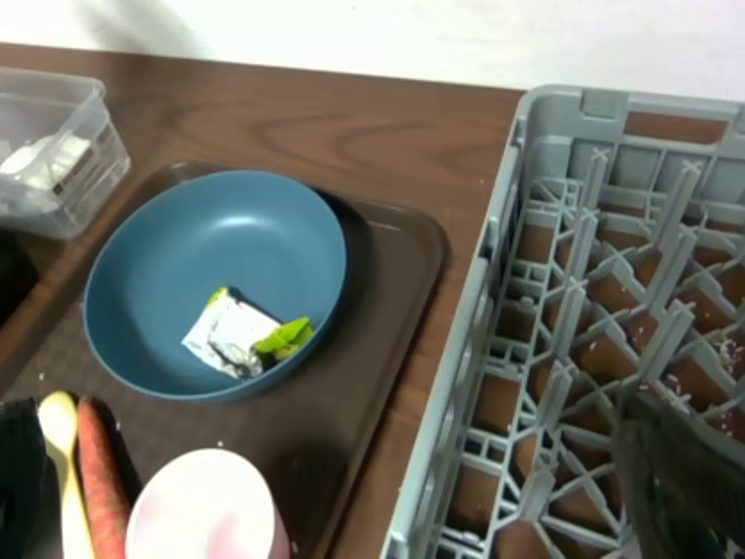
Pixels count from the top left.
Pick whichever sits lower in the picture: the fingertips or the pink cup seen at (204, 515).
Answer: the pink cup seen at (204, 515)
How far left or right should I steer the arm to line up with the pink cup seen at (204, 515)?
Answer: 2.2 inches to the left
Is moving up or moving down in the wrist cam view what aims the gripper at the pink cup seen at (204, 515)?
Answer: down
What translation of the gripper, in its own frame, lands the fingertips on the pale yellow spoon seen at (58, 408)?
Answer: 7.6 inches to the left, then 8.8 inches down, then 10.4 inches forward
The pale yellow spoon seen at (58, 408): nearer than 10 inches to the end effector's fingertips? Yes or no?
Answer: no
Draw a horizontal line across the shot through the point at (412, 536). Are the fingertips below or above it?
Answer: above
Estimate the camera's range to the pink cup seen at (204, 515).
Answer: approx. 11.4 inches
